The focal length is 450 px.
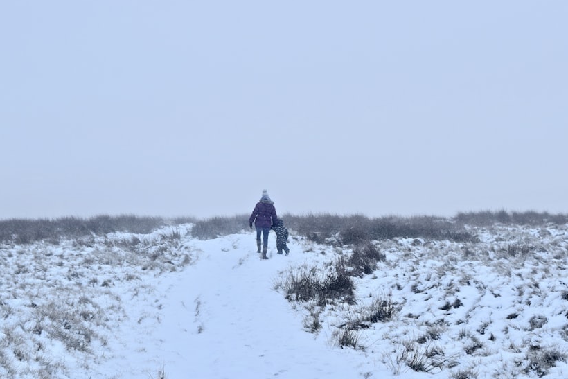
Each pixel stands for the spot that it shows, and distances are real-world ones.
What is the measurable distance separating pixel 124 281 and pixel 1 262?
4.24 m

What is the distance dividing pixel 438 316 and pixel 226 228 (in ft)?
60.4

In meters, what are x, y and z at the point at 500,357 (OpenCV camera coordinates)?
(3.20, 2.48, 6.62)

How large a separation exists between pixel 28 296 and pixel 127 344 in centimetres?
310

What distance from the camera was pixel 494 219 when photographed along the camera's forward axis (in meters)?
26.4

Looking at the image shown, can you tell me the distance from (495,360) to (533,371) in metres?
0.62

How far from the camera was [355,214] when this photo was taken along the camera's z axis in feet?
90.9

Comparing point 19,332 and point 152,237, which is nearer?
point 19,332

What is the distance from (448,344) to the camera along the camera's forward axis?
7.59m

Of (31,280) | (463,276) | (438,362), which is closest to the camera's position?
(438,362)

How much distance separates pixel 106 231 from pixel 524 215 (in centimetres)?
2401

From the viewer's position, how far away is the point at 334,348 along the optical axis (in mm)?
8194

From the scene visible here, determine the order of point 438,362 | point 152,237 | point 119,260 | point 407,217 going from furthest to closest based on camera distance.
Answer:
point 407,217 → point 152,237 → point 119,260 → point 438,362

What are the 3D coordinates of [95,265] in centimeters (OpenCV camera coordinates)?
(-650, 264, 1543)

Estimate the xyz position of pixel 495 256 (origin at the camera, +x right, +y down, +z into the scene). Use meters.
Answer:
(5.90, 1.88, 12.58)

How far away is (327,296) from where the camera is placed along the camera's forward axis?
36.3ft

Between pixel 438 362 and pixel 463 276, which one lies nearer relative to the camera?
pixel 438 362

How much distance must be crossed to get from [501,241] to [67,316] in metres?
15.0

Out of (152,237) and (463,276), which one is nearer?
(463,276)

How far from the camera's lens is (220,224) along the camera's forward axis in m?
27.1

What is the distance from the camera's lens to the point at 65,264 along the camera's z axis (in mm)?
15107

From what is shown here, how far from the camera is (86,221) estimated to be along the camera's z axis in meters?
27.1

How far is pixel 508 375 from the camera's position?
236 inches
